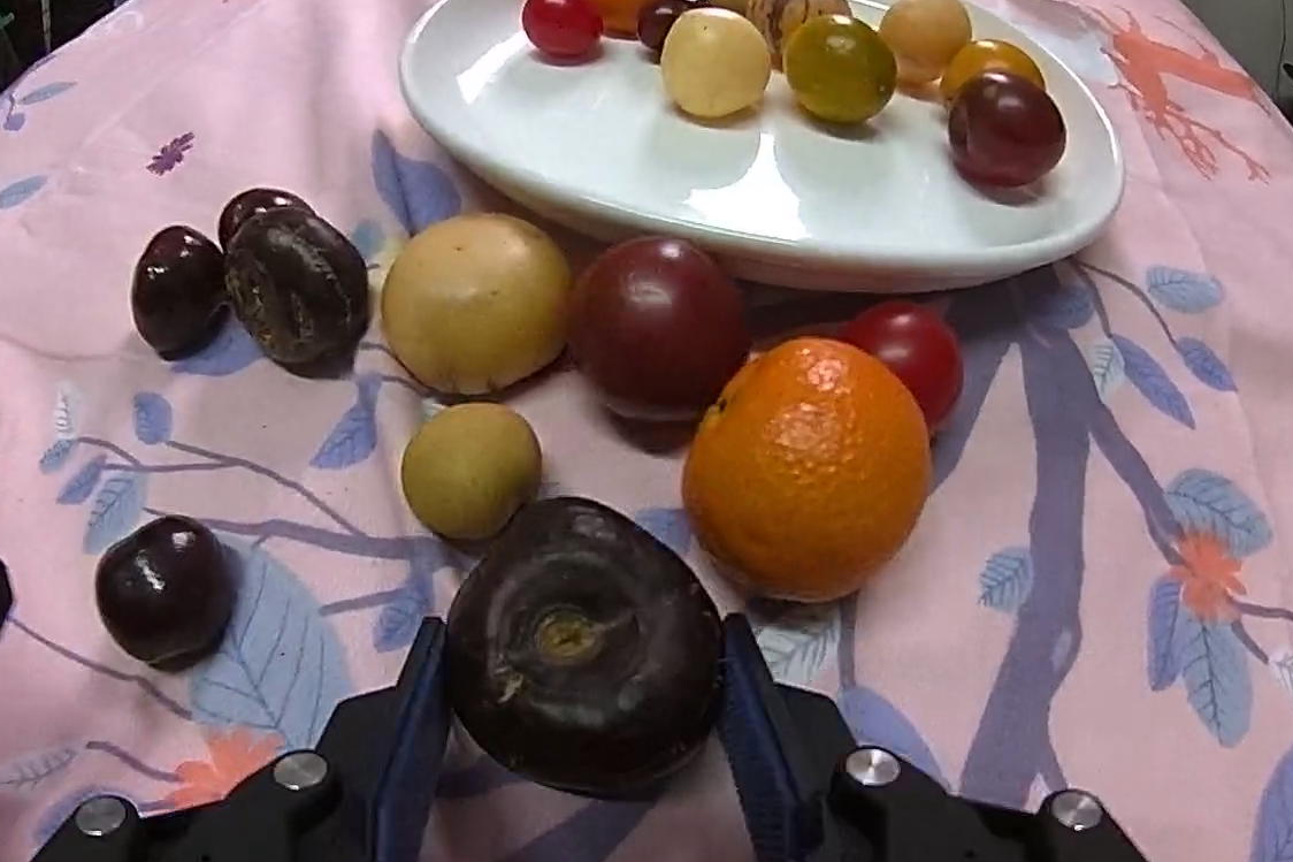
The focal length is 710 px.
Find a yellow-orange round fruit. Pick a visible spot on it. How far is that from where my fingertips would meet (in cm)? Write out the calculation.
Where the fingertips would meet: at (595, 651), depth ≈ 12.9 cm
Yellow-orange round fruit: at (805, 480), depth ≈ 10.8 cm
Ahead = object depth - fingertip depth = 10.8 - 12.9 = -2.1 cm
Right of the fingertips ≈ 3.3 cm
Down from the fingertips ≈ -3.3 cm
Straight-line distance = sqrt(ahead^2 + right^2 + down^2) = sqrt((-2.1)^2 + 3.3^2 + (-3.3)^2) = 5.1 cm
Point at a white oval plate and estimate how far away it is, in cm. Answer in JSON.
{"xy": [793, 200], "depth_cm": 19.2}
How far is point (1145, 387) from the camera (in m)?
0.157
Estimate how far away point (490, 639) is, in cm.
10.6
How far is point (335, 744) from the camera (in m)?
0.084
